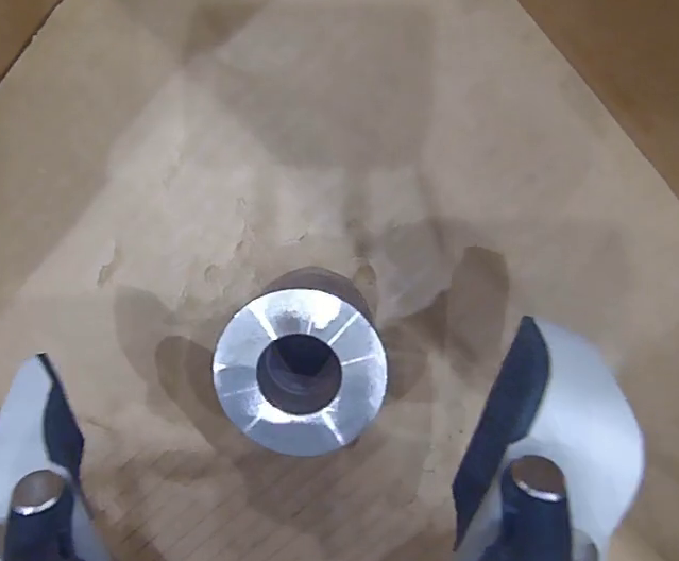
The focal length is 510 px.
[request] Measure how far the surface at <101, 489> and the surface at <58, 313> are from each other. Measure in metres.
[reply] ~0.063 metres
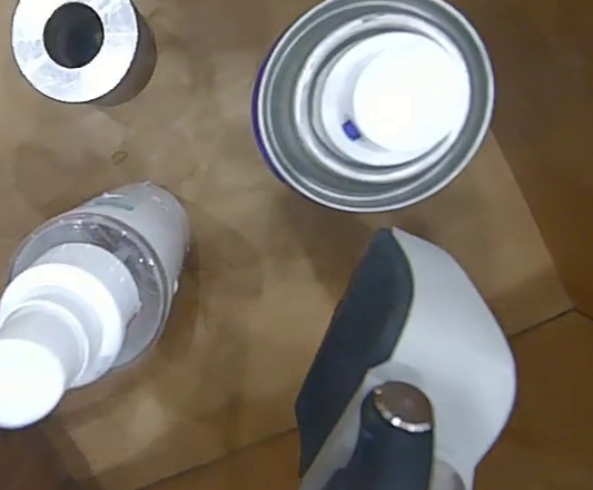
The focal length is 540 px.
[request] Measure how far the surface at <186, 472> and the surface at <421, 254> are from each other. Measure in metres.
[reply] ~0.176 metres
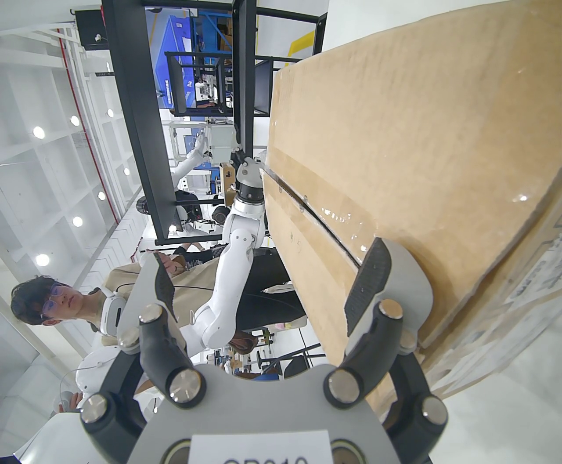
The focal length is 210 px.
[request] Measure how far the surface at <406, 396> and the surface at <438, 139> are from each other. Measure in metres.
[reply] ~0.088 metres
